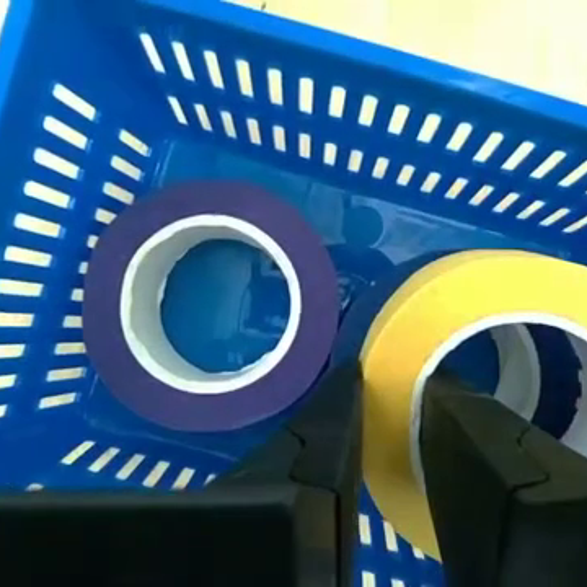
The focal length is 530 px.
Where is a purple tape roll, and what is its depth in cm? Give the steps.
Location: (193, 400)
Endpoints: (83, 306), (336, 306)
Span in pixels = 336 - 83 = 253 px
Real span ~ 6.0 cm
Depth = focal length * real span / span in pixels = 530 * 6.0 / 253 = 12.6 cm
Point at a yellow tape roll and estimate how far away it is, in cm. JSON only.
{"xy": [480, 291], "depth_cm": 9.3}
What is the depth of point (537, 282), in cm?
9.2
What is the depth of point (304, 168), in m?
0.149
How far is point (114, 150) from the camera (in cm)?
13.0
